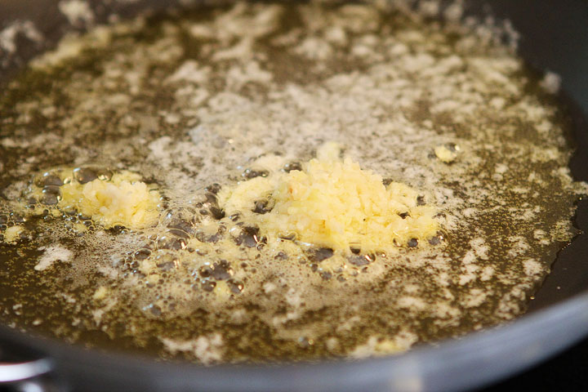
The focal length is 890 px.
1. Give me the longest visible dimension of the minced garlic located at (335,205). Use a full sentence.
The estimate for the length of the minced garlic located at (335,205) is 5.5cm.
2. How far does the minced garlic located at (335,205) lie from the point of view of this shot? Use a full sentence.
The picture puts the minced garlic located at (335,205) at a depth of 22.1cm.
